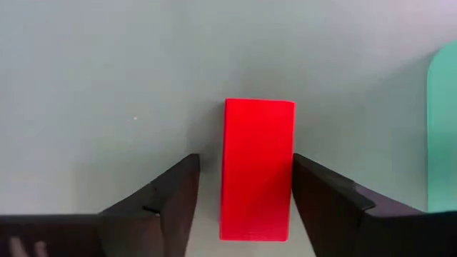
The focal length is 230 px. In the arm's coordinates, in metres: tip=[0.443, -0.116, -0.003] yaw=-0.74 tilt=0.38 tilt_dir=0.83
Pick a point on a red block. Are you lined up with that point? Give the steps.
Red block: at (259, 118)
Spot straight below the gripper: (249, 166)
Error right in the image ≈ 0.002 m
Error up in the image ≈ 0.021 m
Image right, in the arm's axes = (cos(yaw), sin(yaw)) = (cos(-0.74), sin(-0.74)) = (0.738, -0.674)
Image up, in the arm's axes = (-sin(yaw), cos(yaw)) = (0.674, 0.738)
Move = error right × image right + error up × image up = 0.002 × (0.738, -0.674) + 0.021 × (0.674, 0.738) = (0.016, 0.014) m
Goal = tip + move = (0.443, -0.116) + (0.016, 0.014) = (0.459, -0.102) m
Distance to move = √(0.016² + 0.014²) = 0.021 m
Lined up (within 0.02 m)? 0.021 ≥ 0.02, so no
